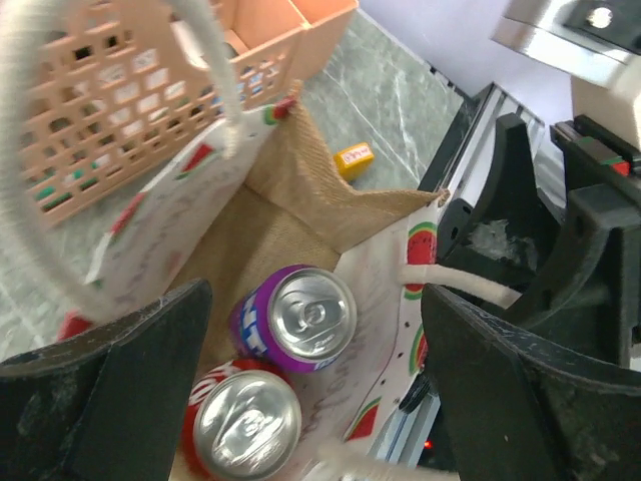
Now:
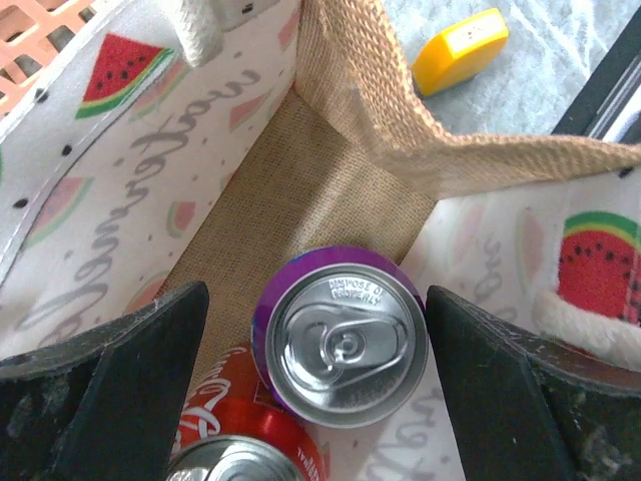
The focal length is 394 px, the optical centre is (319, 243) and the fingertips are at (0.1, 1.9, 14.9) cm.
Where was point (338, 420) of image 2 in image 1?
[310, 360]
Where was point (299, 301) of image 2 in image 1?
[285, 289]
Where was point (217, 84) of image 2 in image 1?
[218, 172]
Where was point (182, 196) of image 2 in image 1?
[176, 245]
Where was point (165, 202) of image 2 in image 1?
[169, 247]
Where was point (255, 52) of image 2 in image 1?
[241, 156]
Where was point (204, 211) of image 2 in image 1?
[183, 261]
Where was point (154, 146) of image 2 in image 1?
[180, 206]
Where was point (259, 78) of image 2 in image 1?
[238, 172]
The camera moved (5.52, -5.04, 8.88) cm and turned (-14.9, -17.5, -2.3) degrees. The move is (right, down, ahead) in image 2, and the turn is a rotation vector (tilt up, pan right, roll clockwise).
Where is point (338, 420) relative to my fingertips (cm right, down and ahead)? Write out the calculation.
In image 1: (310, 360)
Lens distortion: small
Without the rotation = (310, 360) rotated by (14.9, 17.5, 2.3) degrees = (429, 258)
Shift in y = 258 − 420 = -162 px
Pixels from centre = 258 − 243 = 15 px
Depth = (focal length × move down − pixels from centre × move ahead) / shift = (394 × (-5.04) − 15 × 8.88) / (-162) = (-1985.76 − 133.2) / (-162) = -2118.96 / (-162) = 13.1 cm
Right of the camera = (x − centre x) × depth / focal length = (338 − 319) × 13.1 / 394 = 0.6 cm
Down from the camera = (y − centre y) × depth / focal length = (420 − 243) × 13.1 / 394 = 5.9 cm
From the fingertips = (right, down, depth) − fingertips = (0.6, 5.9, 13.1) − (0.1, 1.9, 14.9) = (0.5, 4.0, -1.8) cm
Between the fingers? maybe
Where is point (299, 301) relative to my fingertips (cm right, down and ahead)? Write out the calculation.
In image 1: (285, 289)
Lens distortion: small
Without the rotation = (285, 289) rotated by (14.9, 17.5, 2.3) degrees = (408, 186)
Shift in y = 186 − 301 = -115 px
Pixels from centre = 186 − 243 = -57 px
Depth = (focal length × move down − pixels from centre × move ahead) / shift = (394 × (-5.04) − (-57) × 8.88) / (-115) = (-1985.76 − (-506.16)) / (-115) = -1479.6 / (-115) = 12.9 cm
Right of the camera = (x − centre x) × depth / focal length = (299 − 319) × 12.9 / 394 = -0.7 cm
Down from the camera = (y − centre y) × depth / focal length = (301 − 243) × 12.9 / 394 = 1.9 cm
From the fingertips = (right, down, depth) − fingertips = (-0.7, 1.9, 12.9) − (0.1, 1.9, 14.9) = (-0.8, 0.0, -2.0) cm
Between the fingers? maybe
